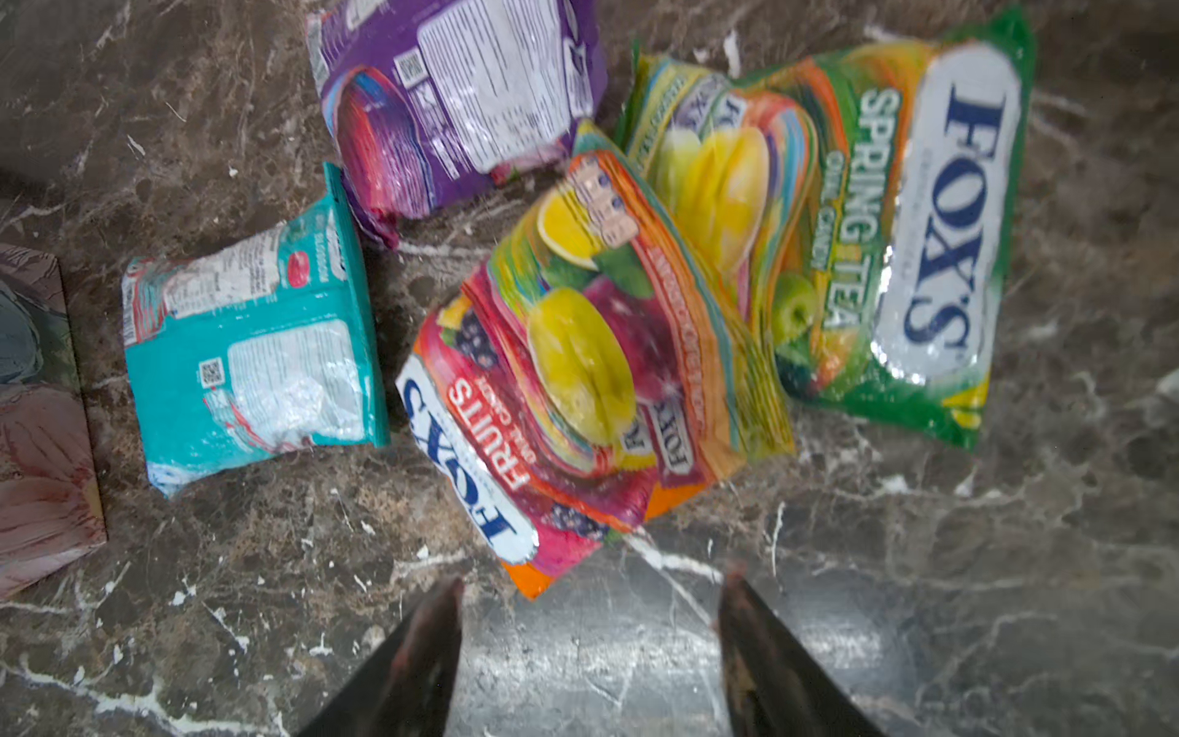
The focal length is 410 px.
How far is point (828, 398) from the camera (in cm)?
15.1
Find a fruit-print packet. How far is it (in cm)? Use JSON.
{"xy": [587, 385], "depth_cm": 14.4}
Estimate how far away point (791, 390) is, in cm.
15.6
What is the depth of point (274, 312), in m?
0.205
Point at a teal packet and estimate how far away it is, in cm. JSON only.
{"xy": [247, 326], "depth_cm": 20.4}
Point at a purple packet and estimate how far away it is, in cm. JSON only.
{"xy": [456, 88], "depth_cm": 17.7}
